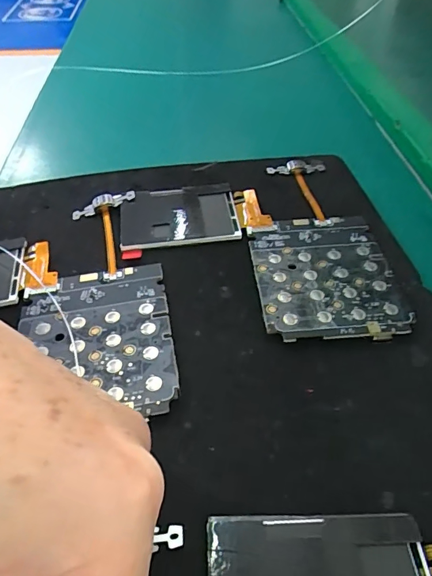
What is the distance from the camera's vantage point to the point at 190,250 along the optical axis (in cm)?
21.9

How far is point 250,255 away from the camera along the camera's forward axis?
212 mm

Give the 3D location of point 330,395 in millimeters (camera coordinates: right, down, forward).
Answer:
(42, 40, 162)

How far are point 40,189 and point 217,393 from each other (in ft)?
0.565

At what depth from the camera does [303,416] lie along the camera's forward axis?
0.157 metres

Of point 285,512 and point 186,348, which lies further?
point 186,348

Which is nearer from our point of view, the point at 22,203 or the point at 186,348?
the point at 186,348

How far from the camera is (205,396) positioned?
163mm

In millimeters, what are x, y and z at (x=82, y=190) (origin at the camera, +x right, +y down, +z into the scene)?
(-78, -57, 255)

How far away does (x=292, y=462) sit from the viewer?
0.146 meters

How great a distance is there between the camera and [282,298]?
0.190 metres

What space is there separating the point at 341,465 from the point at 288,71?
41.0 centimetres

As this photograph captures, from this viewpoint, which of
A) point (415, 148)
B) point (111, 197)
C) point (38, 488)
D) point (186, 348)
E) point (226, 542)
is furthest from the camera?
point (415, 148)

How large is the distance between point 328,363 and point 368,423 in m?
0.026

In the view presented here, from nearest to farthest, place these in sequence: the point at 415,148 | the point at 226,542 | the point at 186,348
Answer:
the point at 226,542 → the point at 186,348 → the point at 415,148

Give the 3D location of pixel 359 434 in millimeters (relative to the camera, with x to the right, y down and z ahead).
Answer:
(50, 51, 152)

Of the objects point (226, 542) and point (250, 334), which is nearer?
point (226, 542)

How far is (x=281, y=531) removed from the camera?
128 mm

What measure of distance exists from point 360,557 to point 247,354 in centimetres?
7.7

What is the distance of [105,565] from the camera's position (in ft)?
0.275

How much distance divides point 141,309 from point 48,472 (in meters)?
0.108

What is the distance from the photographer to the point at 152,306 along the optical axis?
189 millimetres
